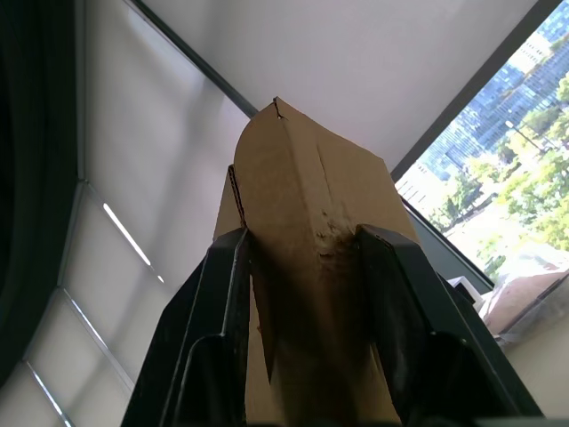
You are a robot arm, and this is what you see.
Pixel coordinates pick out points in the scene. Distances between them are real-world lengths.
distance from pixel [340, 354] to pixel [298, 274] ... 2 cm
pixel [298, 274] compared to pixel [438, 127], nearer ... Pixel [298, 274]
distance camera to pixel [340, 354] ... 8 cm
pixel [311, 314] depth (from camera) ... 8 cm
pixel [506, 290] → pixel [435, 100] length ... 51 cm
distance from pixel [311, 314] to pixel [206, 305] ... 3 cm
pixel [206, 305] depth (from camera) ... 7 cm
estimated depth of pixel [506, 290] ... 48 cm
